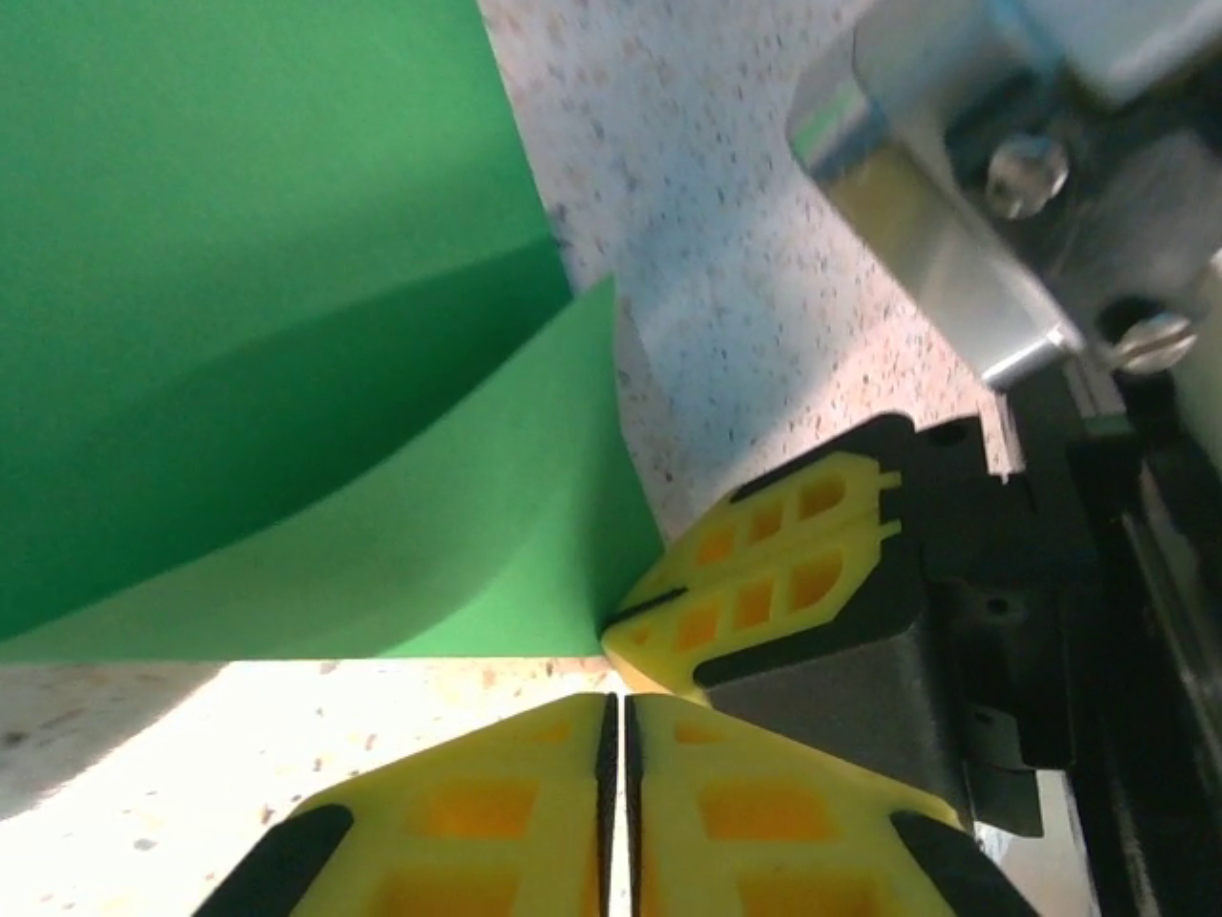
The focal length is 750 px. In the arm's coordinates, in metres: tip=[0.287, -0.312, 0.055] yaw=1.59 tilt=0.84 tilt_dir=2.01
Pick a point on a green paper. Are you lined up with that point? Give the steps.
Green paper: at (499, 535)
Where the gripper would land if lowered vertically: (442, 636)
Error right in the image ≈ 0.010 m
Error up in the image ≈ 0.016 m
Image right, in the arm's axes = (cos(yaw), sin(yaw)) = (cos(1.59), sin(1.59)) = (-0.019, 1.000)
Image up, in the arm's axes = (-sin(yaw), cos(yaw)) = (-1.000, -0.019)
Move = error right × image right + error up × image up = 0.010 × (-0.019, 1.000) + 0.016 × (-1.000, -0.019) = (-0.016, 0.010) m
Target = tip + move = (0.287, -0.312) + (-0.016, 0.010) = (0.271, -0.302) m
Length of the move = √((-0.016)² + 0.010²) = 0.019 m
Lined up (within 0.02 m)? 0.019 < 0.02, so yes
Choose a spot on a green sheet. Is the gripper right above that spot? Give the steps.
Green sheet: at (277, 247)
Where the gripper would land if lowered vertically: (442, 636)
Error right in the image ≈ -0.023 m
Error up in the image ≈ 0.060 m
Image right, in the arm's axes = (cos(yaw), sin(yaw)) = (cos(1.59), sin(1.59)) = (-0.019, 1.000)
Image up, in the arm's axes = (-sin(yaw), cos(yaw)) = (-1.000, -0.019)
Move = error right × image right + error up × image up = -0.023 × (-0.019, 1.000) + 0.060 × (-1.000, -0.019) = (-0.060, -0.024) m
Target = tip + move = (0.287, -0.312) + (-0.060, -0.024) = (0.227, -0.336) m
Length of the move = √((-0.060)² + (-0.024)²) = 0.065 m
Lined up (within 0.02 m)? 0.065 ≥ 0.02, so no
